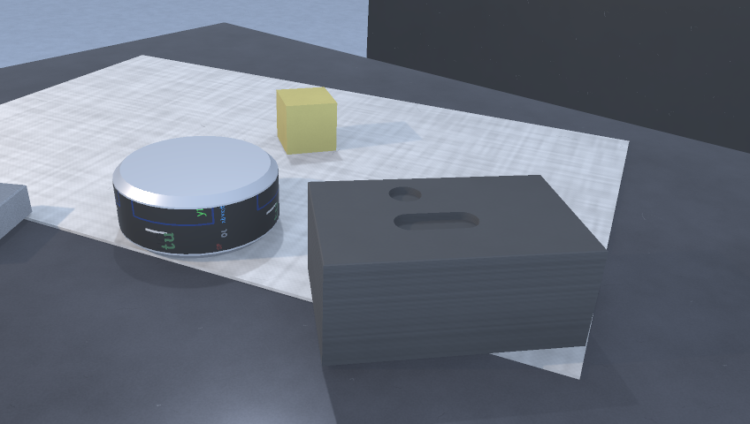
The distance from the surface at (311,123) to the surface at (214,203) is 0.144 m.
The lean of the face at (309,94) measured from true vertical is 90 deg.
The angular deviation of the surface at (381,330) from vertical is 0 deg.
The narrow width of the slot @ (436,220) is 0.014 m.
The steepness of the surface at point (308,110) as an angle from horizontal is 90 deg.
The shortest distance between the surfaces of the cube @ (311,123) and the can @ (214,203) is 0.060 m.
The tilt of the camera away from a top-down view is 62 deg.
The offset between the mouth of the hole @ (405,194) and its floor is 0.003 m.
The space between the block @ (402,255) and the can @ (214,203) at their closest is 0.034 m.
